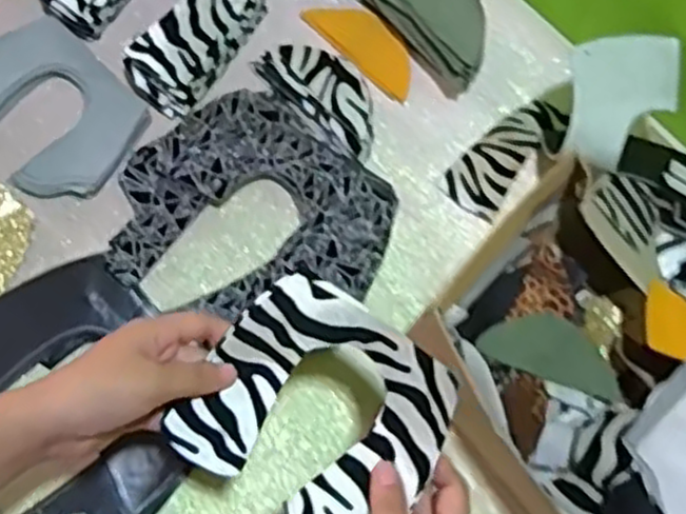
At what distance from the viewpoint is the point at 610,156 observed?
1.912 feet

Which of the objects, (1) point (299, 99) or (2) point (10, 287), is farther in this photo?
(1) point (299, 99)

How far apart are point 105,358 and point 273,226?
225 mm

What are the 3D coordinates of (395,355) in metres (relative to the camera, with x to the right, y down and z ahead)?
(0.029, 0.056, 0.459)

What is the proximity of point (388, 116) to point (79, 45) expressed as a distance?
25.9 cm

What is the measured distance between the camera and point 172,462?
0.54 meters

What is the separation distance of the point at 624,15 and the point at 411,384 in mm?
367

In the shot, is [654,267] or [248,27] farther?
[248,27]

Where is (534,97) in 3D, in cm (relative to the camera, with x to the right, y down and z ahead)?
(15.8, -13.4, 68.2)

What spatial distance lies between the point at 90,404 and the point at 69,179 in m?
0.24

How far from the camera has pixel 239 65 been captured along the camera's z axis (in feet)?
2.13

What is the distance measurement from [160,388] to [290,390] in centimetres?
16.2

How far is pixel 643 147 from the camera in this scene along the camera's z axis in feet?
2.08

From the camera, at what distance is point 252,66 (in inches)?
25.65

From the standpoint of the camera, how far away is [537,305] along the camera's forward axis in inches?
23.52

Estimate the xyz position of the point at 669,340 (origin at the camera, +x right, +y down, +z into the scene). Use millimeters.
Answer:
(203, 52, 533)

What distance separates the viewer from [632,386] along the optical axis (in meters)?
0.59

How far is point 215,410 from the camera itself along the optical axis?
449mm

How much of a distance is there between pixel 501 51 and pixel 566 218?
0.17 meters

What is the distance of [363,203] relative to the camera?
1.970ft

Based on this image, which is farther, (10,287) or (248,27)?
(248,27)
